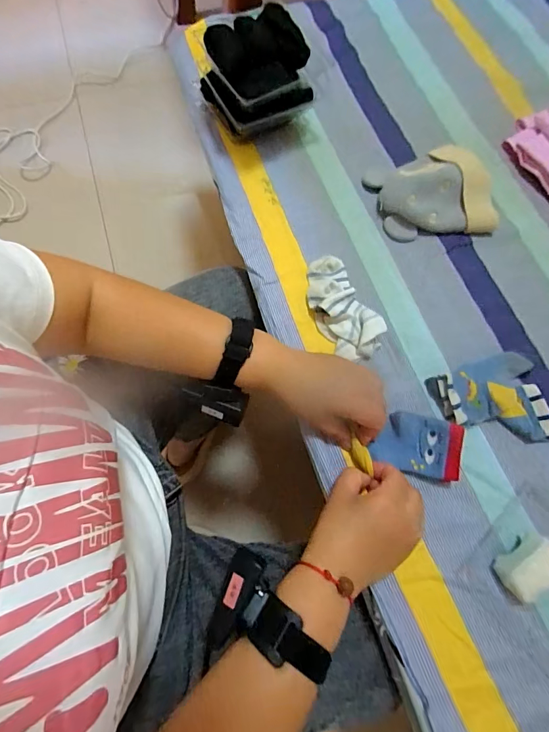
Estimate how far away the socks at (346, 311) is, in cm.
45.0
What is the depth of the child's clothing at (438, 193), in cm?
51.3
